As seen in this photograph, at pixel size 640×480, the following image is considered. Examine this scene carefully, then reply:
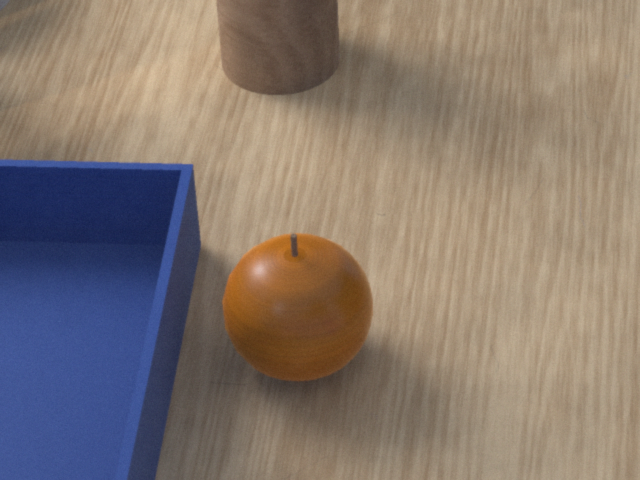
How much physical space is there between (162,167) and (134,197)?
2.1 centimetres

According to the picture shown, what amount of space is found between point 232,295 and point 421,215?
0.13m

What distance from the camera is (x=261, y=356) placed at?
2.717 feet

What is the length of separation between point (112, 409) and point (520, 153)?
23.9 cm

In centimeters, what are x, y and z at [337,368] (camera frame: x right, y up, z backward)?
(0.7, -5.2, -83.9)

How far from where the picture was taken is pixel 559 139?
969 millimetres

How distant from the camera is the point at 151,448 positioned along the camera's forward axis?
80.6 centimetres

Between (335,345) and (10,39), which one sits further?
(10,39)

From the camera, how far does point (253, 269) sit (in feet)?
2.72

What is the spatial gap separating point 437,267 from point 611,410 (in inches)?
4.36

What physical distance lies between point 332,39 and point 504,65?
0.09m

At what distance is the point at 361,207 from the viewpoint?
3.075 feet

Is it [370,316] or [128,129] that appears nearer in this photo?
[370,316]

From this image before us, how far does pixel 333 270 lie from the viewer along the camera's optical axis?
826 mm

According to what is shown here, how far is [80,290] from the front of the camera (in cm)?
89.8

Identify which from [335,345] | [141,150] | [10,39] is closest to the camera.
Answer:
[335,345]

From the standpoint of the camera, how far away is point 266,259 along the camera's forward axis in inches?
32.66

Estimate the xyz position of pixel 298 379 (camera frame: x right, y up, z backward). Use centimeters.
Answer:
(-0.9, -5.6, -83.7)

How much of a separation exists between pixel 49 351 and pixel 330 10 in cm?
22.9

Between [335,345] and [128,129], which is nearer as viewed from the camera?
[335,345]

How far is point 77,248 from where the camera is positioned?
91.9 cm

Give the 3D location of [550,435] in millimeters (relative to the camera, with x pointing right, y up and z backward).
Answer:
(91, -77, -826)

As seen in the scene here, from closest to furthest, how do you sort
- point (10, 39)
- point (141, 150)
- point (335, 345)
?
1. point (335, 345)
2. point (141, 150)
3. point (10, 39)
